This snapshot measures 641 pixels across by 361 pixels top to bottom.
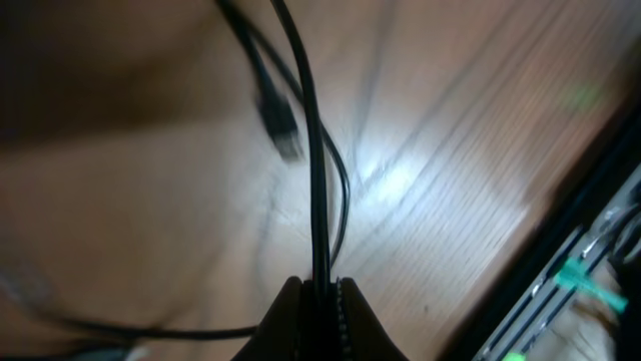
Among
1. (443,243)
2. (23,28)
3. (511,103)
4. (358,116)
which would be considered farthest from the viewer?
(443,243)

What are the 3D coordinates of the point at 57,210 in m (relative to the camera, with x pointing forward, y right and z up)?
(0.151, -0.124, -0.014)

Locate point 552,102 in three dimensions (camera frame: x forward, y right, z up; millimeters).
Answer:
(215, 153, 52)

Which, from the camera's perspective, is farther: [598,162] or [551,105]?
[598,162]

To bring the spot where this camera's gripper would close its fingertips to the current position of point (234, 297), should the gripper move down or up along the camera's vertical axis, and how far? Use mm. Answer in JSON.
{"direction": "down", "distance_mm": 36}

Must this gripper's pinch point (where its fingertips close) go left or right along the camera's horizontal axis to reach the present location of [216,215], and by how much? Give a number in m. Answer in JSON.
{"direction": "left", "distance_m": 0.056}

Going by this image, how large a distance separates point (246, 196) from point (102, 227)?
7.1 centimetres

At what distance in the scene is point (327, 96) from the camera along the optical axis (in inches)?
6.69

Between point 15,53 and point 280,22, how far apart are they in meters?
0.11

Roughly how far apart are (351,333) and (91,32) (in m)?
0.15

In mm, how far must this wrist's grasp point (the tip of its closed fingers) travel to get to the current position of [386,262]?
134

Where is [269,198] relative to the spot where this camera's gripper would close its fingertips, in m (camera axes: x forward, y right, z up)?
(0.085, -0.028, 0.024)

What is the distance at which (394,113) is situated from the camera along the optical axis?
184mm

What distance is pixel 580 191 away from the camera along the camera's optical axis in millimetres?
246

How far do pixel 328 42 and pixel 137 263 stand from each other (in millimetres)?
151

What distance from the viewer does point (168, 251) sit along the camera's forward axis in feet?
0.57

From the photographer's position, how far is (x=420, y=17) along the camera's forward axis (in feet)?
0.56

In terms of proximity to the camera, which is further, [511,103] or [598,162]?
[598,162]

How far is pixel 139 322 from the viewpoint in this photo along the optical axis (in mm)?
182

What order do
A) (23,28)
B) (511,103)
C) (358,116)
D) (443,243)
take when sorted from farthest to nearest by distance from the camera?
(443,243) → (511,103) → (358,116) → (23,28)

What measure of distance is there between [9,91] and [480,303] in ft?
1.04

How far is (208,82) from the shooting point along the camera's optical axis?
15.2cm

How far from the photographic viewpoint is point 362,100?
0.578ft

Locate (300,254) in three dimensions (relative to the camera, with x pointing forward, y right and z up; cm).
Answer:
(19.8, -1.3, -4.4)

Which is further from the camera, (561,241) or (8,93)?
(561,241)

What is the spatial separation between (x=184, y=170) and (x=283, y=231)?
64mm

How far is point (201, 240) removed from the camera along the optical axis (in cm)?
17.7
